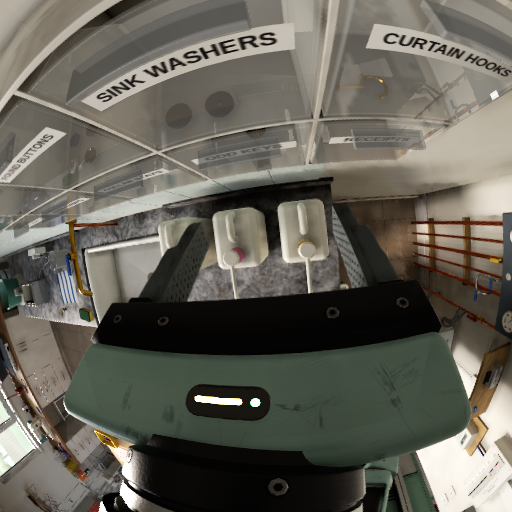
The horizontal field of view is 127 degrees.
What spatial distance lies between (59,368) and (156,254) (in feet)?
9.728

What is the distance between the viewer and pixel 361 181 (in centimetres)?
83.2

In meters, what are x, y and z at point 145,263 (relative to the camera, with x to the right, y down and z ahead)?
(-0.625, 0.042, 1.206)

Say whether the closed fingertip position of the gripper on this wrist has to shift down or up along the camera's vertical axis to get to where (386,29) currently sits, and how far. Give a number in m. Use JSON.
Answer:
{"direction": "up", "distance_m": 0.055}

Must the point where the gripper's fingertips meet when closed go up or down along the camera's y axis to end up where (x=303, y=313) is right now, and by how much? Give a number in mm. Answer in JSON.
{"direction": "down", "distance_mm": 35}

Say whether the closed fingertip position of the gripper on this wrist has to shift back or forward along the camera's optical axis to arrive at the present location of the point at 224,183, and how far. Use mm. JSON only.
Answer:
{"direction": "forward", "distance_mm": 494}

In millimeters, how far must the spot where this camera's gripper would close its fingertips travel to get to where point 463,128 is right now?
437

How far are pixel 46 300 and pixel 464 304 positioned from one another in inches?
104.85

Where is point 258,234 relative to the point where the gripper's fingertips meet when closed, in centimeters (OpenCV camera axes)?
(0.0, -4.0, 49.6)

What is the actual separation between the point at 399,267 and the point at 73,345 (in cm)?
386.8

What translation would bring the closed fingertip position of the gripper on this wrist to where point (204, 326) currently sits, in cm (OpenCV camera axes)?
(-2.2, 4.0, -8.9)

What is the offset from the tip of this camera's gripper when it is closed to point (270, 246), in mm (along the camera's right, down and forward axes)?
(46, -15, 699)

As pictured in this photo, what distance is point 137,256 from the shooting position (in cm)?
121.1

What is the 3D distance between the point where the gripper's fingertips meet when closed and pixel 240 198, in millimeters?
724

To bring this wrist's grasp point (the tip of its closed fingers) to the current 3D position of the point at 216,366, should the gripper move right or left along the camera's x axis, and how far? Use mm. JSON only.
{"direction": "left", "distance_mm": 17}

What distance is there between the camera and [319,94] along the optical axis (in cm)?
9.5

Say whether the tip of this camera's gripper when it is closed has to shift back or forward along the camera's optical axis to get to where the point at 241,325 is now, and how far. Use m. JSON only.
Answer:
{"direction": "back", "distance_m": 0.090}

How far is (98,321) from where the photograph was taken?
107.5cm

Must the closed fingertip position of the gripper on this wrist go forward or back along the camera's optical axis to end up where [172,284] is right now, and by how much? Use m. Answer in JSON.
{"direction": "back", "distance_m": 0.044}

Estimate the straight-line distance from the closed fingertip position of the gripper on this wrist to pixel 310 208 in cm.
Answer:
48.1
